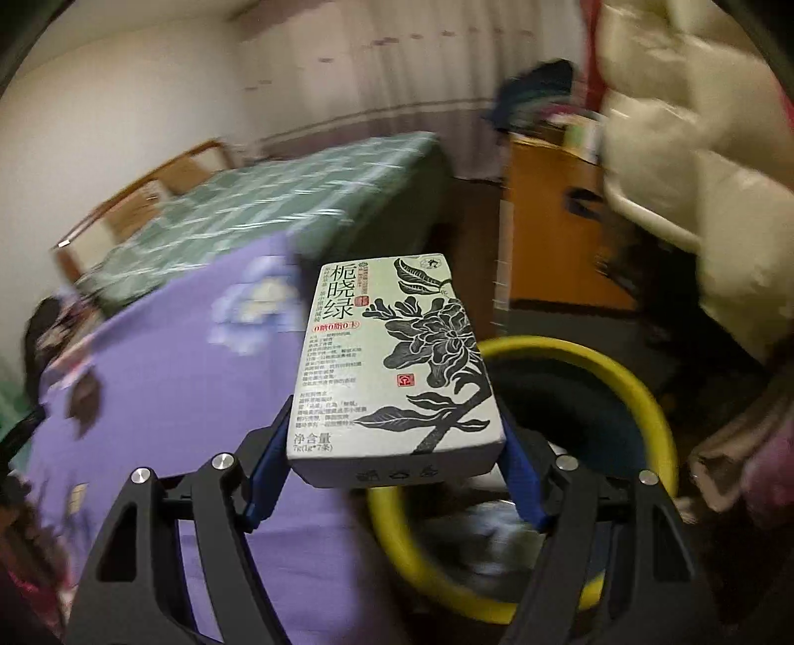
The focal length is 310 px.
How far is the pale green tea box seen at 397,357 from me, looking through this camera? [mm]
approx. 110 mm
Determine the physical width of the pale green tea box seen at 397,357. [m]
approx. 0.068 m
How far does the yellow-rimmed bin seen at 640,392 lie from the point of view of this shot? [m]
approx. 0.190 m
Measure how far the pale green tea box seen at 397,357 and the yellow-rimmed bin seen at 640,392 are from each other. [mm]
approx. 226 mm
